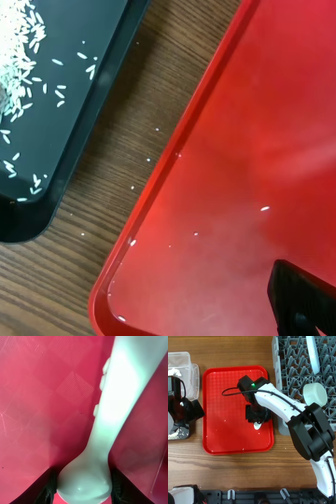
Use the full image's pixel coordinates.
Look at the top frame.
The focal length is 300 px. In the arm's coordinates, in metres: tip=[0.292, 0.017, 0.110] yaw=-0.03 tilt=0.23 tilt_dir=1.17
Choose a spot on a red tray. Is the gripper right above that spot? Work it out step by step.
Red tray: pixel (264, 209)
Spot straight below the gripper: (108, 175)
Error right in the image ≈ 0.119 m
Error up in the image ≈ -0.029 m
Image right, in the arm's axes = (cos(yaw), sin(yaw)) = (cos(-0.03), sin(-0.03)) = (1.000, -0.030)
Image up, in the arm's axes = (-sin(yaw), cos(yaw)) = (0.030, 1.000)
Move = error right · image right + error up · image up = 0.119 · (1.000, -0.030) + (-0.029) · (0.030, 1.000) = (0.118, -0.033) m
Target = tip + move = (0.292, 0.017) + (0.118, -0.033) = (0.410, -0.016) m
Length of the move = √(0.118² + (-0.033)²) = 0.123 m
Lined up (within 0.02 m)? 0.123 ≥ 0.02, so no
